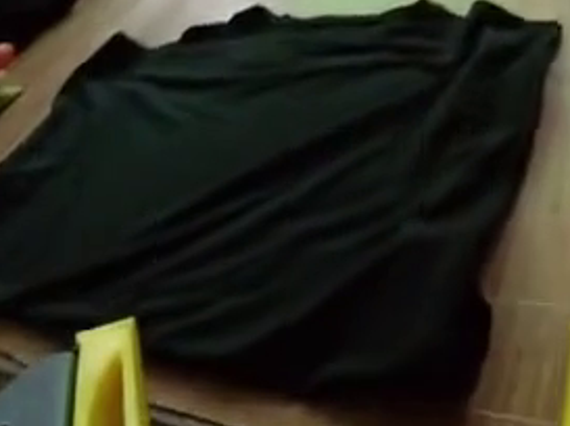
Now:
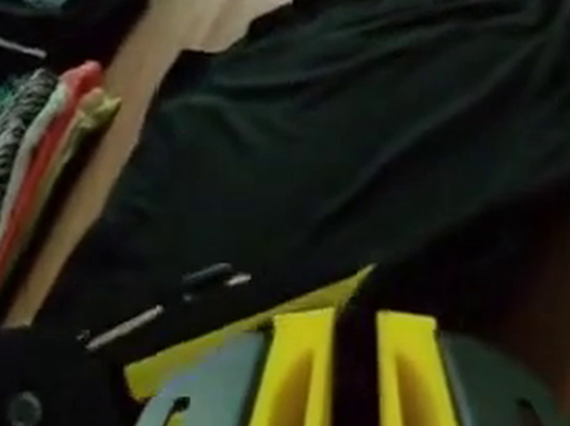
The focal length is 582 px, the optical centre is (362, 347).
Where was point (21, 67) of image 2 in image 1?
out of view
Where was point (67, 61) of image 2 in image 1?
out of view
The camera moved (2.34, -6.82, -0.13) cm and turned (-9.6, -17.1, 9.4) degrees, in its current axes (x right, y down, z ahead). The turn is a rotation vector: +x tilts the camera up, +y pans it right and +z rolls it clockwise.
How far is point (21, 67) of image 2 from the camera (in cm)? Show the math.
In image 1: out of view, so can't triangulate
Estimated depth ≈ 93.0 cm
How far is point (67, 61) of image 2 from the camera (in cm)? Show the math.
In image 1: out of view, so can't triangulate
Estimated depth ≈ 89.2 cm
